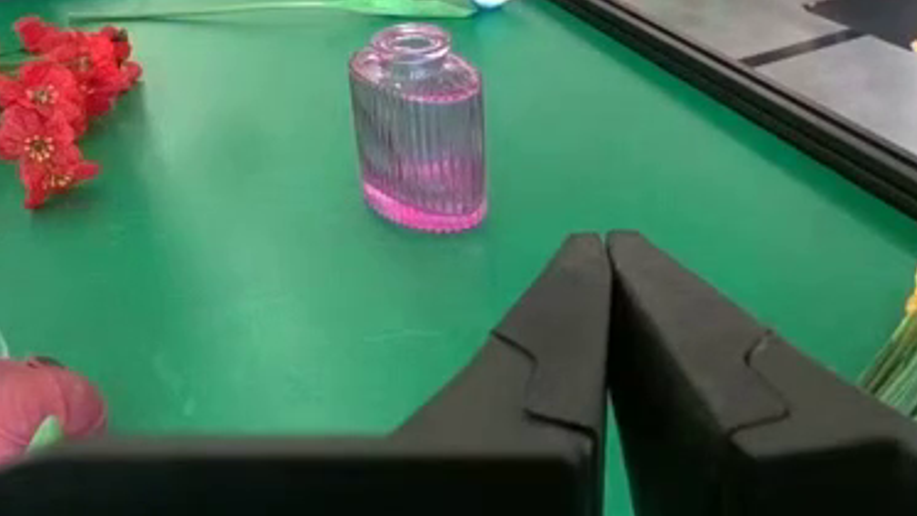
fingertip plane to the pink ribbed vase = 22 centimetres
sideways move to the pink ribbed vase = left 6 centimetres
